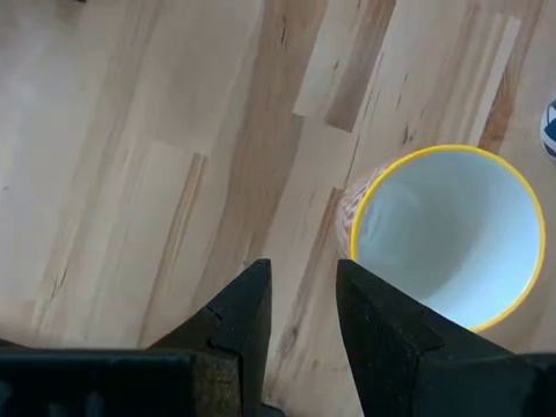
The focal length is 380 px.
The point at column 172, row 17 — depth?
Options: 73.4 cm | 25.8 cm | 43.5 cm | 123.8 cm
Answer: 25.8 cm
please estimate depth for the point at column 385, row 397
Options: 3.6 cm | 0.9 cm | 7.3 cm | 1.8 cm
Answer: 7.3 cm
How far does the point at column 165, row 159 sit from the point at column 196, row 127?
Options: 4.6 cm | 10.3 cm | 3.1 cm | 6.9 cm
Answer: 3.1 cm
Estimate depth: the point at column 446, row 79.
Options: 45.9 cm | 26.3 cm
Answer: 26.3 cm
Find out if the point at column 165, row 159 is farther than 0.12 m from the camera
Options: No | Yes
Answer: Yes
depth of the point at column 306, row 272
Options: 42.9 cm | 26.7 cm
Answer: 26.7 cm
